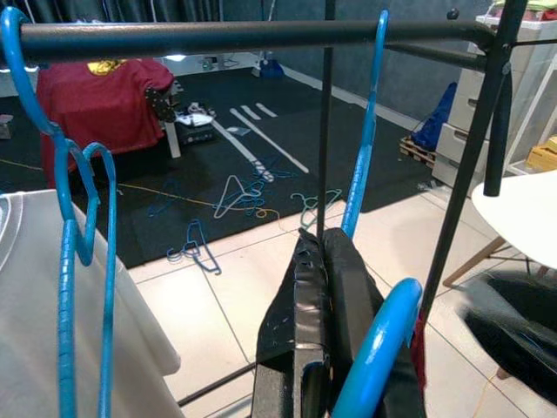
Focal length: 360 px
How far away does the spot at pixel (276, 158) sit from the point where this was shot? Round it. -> 72 inches
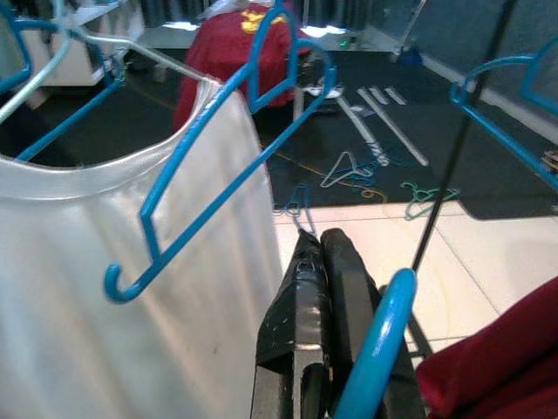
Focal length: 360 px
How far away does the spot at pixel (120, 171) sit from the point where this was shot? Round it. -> 10 inches
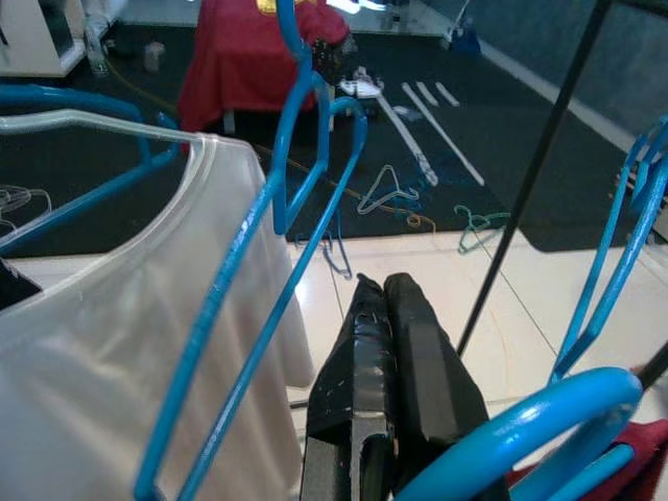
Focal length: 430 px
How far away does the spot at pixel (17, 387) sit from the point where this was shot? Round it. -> 8 inches
